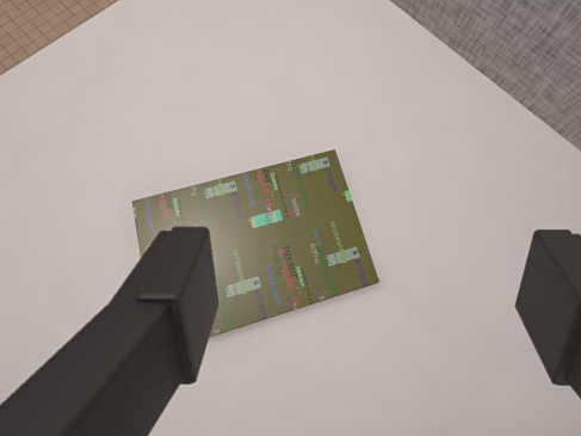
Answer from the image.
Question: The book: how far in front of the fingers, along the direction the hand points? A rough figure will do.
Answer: Along where the gripper points, the separation between its tips and the book is 25 cm.

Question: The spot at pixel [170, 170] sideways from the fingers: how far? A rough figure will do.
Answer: Measured left/right from the fingertips, the spot at pixel [170, 170] sits 16 cm to the left.

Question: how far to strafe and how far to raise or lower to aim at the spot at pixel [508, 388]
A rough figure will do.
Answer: Depth aside, aligning with the spot at pixel [508, 388] needs a move of 14 cm to the right and 28 cm down.

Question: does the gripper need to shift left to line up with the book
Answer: Yes.

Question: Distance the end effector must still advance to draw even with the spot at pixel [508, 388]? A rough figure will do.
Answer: Along the gripper's pointing direction, the spot at pixel [508, 388] lies ahead of the fingertips by 17 cm.

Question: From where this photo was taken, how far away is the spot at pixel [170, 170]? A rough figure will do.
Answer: From the viewpoint of this photo, the spot at pixel [170, 170] is 43 cm away.

